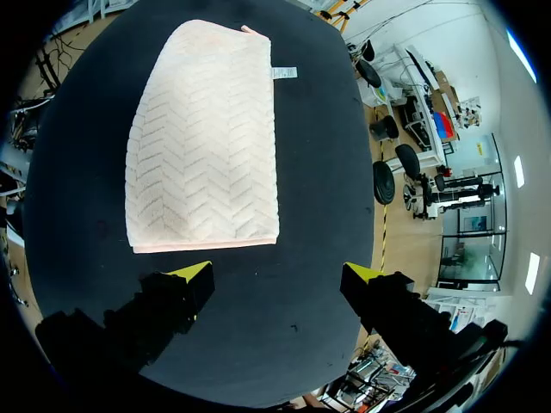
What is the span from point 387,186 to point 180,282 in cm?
128.3

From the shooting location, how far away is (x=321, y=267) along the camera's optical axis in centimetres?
28.0

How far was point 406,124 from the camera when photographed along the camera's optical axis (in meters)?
2.010

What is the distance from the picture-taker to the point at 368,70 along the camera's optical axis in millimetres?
1028

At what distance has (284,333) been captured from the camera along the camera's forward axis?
237mm

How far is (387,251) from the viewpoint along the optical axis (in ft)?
5.418

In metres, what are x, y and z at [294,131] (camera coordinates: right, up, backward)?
(0.023, 0.119, -0.278)

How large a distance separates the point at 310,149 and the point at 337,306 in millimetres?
292

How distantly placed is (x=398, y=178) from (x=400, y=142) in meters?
0.546

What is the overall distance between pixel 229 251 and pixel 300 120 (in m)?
0.236

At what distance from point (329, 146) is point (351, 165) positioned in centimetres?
6.5

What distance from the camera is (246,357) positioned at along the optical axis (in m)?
0.203

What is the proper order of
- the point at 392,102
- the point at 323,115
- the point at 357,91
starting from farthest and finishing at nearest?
1. the point at 392,102
2. the point at 357,91
3. the point at 323,115

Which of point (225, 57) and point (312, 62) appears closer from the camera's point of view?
point (225, 57)

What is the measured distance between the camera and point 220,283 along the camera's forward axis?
20.3cm

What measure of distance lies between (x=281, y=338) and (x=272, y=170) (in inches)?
10.23

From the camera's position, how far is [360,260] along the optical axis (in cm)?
32.8

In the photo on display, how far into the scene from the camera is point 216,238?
0.185 meters

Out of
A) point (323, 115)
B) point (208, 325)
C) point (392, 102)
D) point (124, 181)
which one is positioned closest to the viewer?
point (124, 181)

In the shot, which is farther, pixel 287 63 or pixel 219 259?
pixel 287 63

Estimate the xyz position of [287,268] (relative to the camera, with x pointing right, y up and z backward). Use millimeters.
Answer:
(11, -93, -251)

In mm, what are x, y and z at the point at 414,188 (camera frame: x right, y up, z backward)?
(1876, 226, -2010)
